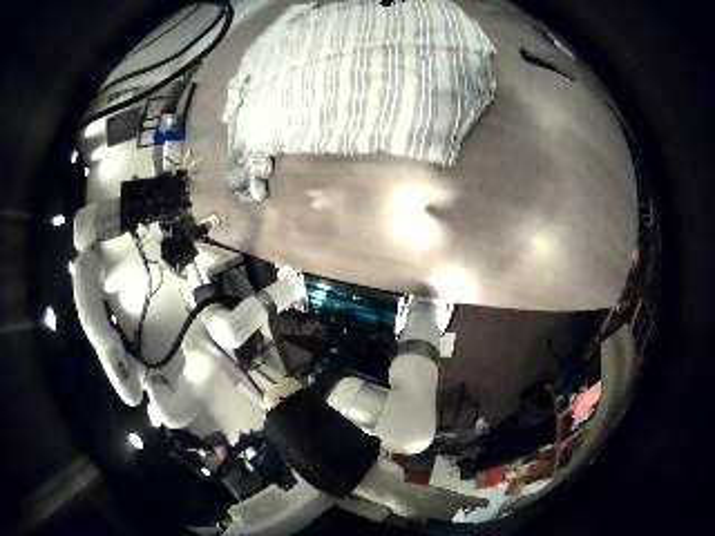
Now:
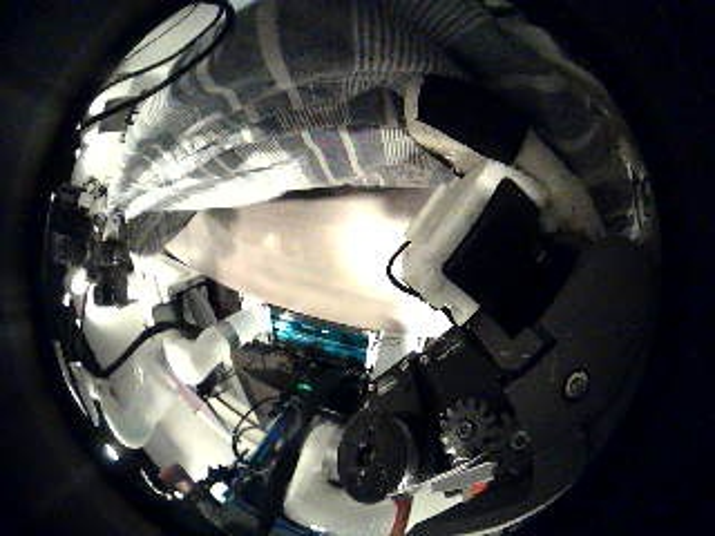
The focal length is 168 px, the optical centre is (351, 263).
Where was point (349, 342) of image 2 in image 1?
[380, 308]
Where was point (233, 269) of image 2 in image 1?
[272, 239]
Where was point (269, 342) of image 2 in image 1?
[305, 311]
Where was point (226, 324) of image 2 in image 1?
[264, 293]
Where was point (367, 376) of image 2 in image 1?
[395, 341]
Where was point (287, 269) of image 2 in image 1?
[320, 236]
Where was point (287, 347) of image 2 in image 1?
[321, 314]
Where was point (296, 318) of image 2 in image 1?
[329, 285]
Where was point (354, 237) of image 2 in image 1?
[383, 202]
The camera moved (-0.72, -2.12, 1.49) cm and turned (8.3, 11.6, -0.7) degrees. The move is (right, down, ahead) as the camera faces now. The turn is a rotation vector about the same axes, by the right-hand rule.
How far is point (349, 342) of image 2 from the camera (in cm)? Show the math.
Match in image 1: (380, 308)
Lens distortion: small
With the camera's turn undone = (380, 308) rotated by (-8.3, -11.6, 0.7) degrees = (346, 335)
Disparity in y = 335 - 342 = -7 px, too small to triangulate
Depth by eye ≈ 45.1 cm
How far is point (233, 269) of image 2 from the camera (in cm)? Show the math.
Match in image 1: (272, 239)
Lens distortion: too large to triangulate
Depth by eye ≈ 39.1 cm
